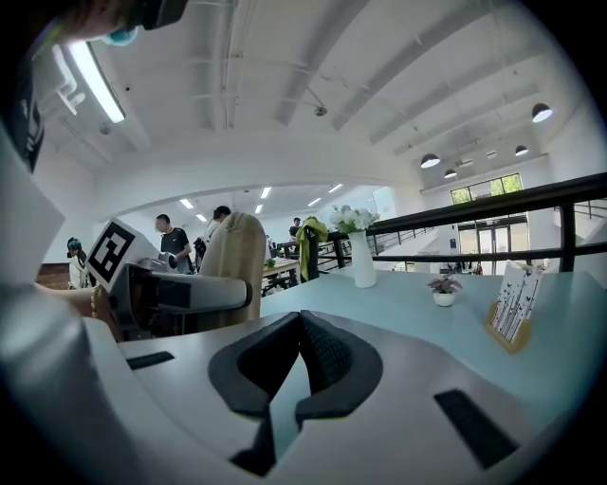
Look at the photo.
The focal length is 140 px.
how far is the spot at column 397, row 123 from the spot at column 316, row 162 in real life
2.65 metres
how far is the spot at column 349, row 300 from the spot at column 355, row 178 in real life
3.72 metres
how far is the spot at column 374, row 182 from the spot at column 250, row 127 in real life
3.64 metres
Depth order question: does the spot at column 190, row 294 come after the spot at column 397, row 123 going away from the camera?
Nope
